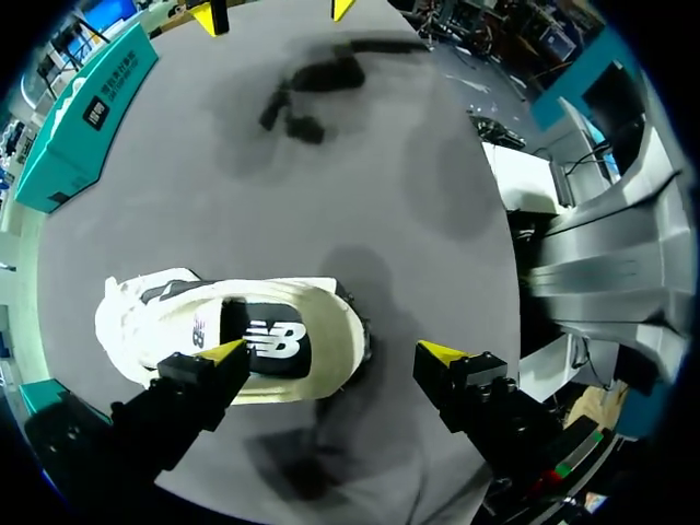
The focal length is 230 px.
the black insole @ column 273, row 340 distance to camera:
166 mm.
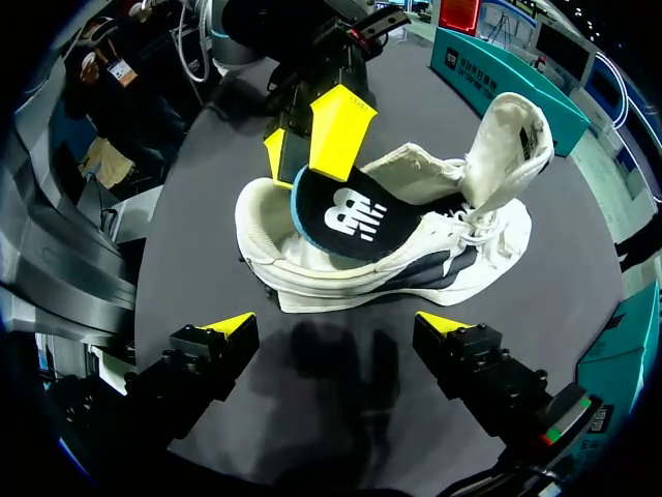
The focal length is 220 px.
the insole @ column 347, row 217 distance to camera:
133 mm.
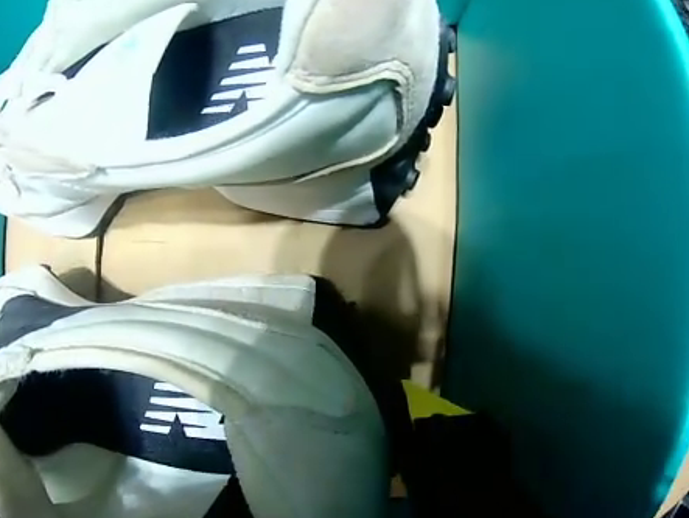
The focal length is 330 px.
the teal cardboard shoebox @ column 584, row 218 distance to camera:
59 mm.
